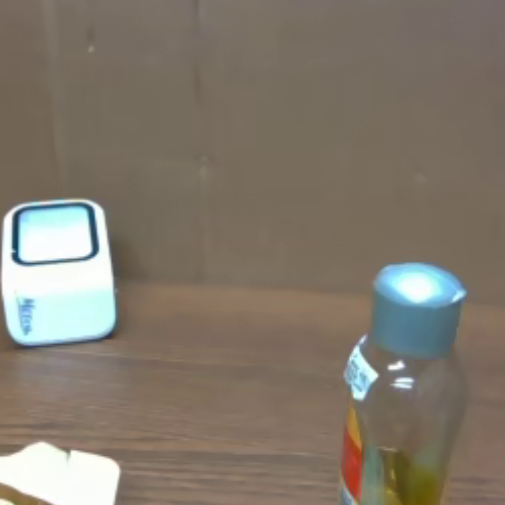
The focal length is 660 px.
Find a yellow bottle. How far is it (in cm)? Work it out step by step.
Pixel: (405, 378)
Edge pixels: (343, 434), (450, 445)
Span in the image = √((450 − 343)² + (445 − 434)²) = 108 px
Real span ≈ 4.0 cm
Distance from the camera = focal length × real span / span in the image = 660 × 4.0 / 108 = 24.4 cm
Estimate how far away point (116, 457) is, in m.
0.409
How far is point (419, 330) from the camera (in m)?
0.230
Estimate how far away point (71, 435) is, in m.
0.430
